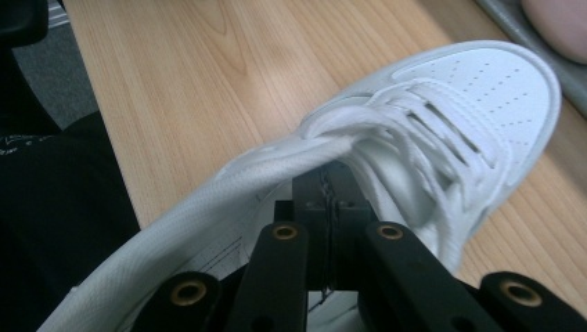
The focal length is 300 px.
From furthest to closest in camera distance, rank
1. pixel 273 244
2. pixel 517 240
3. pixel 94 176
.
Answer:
1. pixel 94 176
2. pixel 517 240
3. pixel 273 244

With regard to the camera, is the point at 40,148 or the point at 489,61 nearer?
the point at 489,61

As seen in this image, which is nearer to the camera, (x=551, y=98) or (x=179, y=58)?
(x=551, y=98)

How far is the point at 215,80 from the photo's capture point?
21.3cm

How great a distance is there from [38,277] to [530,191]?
1.089ft

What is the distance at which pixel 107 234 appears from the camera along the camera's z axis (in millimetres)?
223

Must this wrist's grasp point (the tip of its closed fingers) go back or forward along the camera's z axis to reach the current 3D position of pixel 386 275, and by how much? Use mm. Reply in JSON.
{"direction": "back", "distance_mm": 53}

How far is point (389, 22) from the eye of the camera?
23.7 centimetres

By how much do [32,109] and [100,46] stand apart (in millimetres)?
220

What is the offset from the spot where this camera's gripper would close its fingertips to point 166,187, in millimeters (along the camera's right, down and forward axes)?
(-87, 7, 74)

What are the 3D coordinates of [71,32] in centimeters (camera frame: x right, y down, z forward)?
(-75.7, -45.5, 102.0)

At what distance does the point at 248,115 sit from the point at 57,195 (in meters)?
0.162

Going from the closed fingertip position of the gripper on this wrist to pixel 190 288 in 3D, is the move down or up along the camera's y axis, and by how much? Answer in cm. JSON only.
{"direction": "down", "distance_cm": 1.7}

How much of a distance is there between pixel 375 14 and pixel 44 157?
29.0 cm

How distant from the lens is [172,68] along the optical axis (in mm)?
215

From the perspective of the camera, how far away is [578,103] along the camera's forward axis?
0.700 feet

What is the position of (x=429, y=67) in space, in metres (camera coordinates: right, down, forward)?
(0.072, -0.052, 0.158)

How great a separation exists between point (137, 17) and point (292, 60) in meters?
0.125

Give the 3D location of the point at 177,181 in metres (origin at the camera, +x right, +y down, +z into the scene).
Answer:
(-0.072, 0.010, 0.188)

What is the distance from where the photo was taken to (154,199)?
0.184m

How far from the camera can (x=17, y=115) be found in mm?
345

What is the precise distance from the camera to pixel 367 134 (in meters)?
0.136

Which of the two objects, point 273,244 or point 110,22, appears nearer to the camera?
point 273,244

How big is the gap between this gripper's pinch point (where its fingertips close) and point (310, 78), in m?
0.125

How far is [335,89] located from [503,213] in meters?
0.135

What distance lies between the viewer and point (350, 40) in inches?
9.03

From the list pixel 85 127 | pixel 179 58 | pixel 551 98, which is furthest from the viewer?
pixel 85 127
